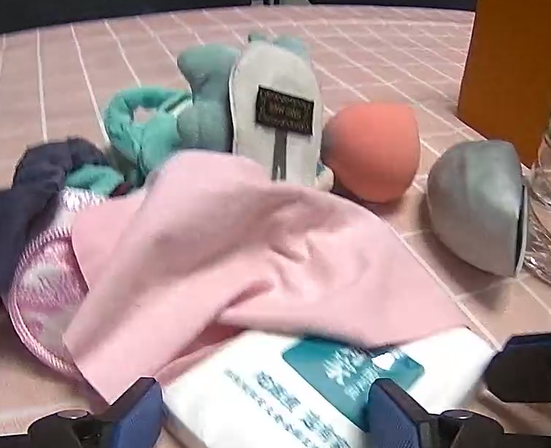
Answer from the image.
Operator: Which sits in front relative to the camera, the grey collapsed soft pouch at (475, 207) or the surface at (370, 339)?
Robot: The surface at (370, 339)
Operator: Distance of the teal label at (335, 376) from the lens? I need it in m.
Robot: 0.160 m
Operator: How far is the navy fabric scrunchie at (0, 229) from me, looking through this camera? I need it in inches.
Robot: 6.6 in
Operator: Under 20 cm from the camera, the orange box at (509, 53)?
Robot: No
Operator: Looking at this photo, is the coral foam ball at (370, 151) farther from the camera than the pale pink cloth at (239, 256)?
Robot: Yes
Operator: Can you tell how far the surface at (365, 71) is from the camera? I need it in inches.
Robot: 17.7 in
